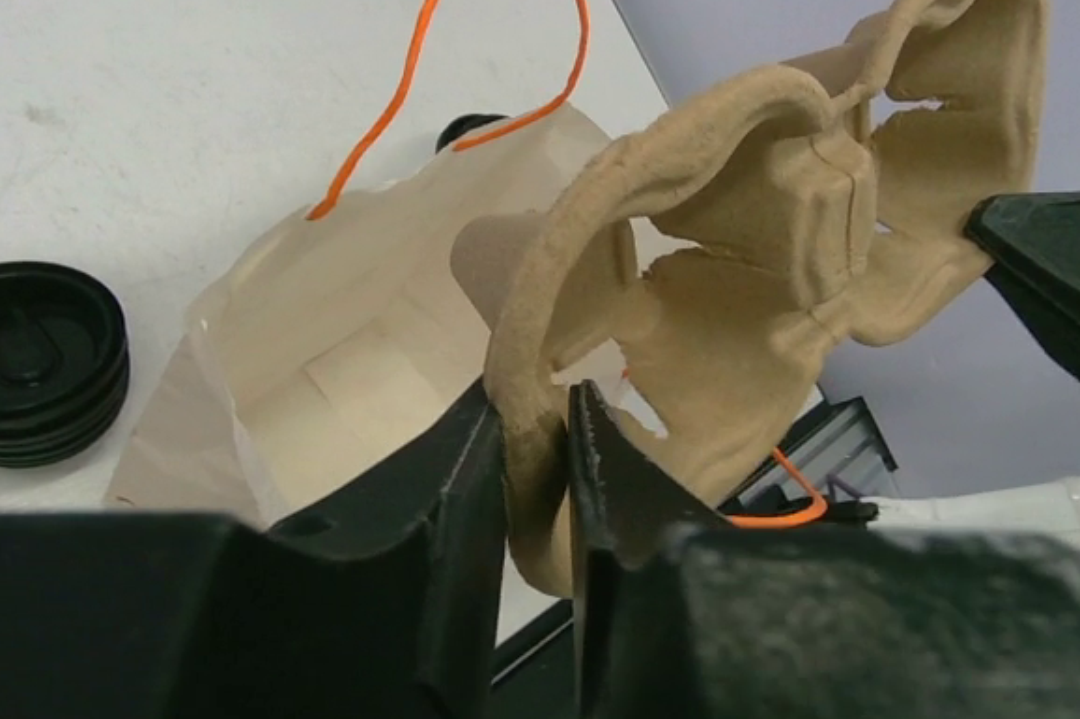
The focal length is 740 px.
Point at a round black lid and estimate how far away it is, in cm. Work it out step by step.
Position in the image: (47, 325)
Endpoints: (49, 264), (49, 462)
Span in pixels = 462 - 264 = 198 px
Real span ≈ 10.2 cm
Distance = focal length * real span / span in pixels = 740 * 10.2 / 198 = 38.1 cm
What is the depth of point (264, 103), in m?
0.557
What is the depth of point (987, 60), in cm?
21.4
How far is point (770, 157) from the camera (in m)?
0.162
